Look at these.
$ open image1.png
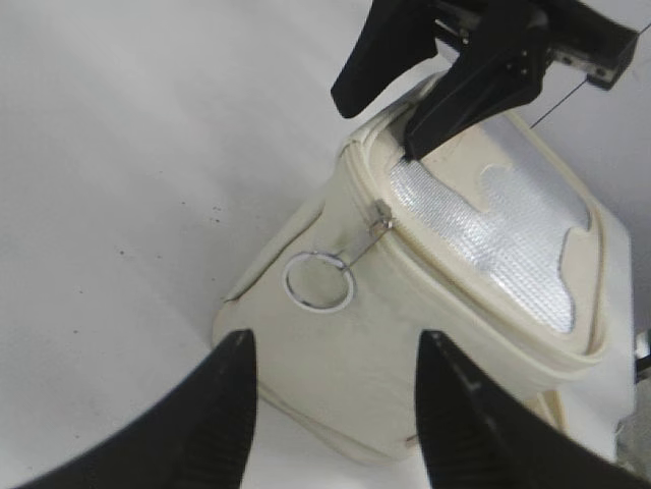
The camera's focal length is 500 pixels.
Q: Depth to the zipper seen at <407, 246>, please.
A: 189 millimetres.
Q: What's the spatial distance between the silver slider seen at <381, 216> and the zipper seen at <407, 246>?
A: 15 millimetres.
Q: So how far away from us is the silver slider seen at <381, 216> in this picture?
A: 188 millimetres.
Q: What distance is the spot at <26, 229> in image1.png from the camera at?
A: 257 millimetres.
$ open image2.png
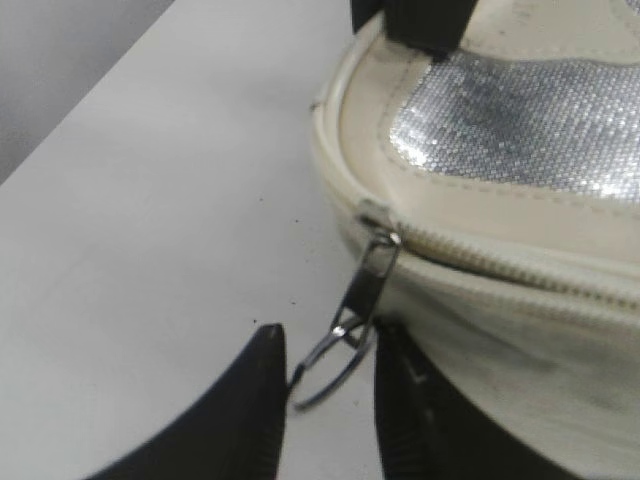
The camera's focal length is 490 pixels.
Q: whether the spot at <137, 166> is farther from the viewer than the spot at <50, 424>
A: Yes.
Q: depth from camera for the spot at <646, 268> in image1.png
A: 800 millimetres.
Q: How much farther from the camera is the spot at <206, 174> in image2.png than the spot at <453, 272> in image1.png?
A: 100 millimetres.
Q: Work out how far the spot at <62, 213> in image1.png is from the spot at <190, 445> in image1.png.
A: 240 millimetres.
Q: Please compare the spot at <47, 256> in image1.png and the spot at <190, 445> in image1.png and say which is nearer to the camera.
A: The spot at <190, 445> in image1.png.
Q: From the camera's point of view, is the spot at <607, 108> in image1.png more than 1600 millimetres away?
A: No.
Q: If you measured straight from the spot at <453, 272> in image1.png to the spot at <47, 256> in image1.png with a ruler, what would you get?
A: 200 millimetres.
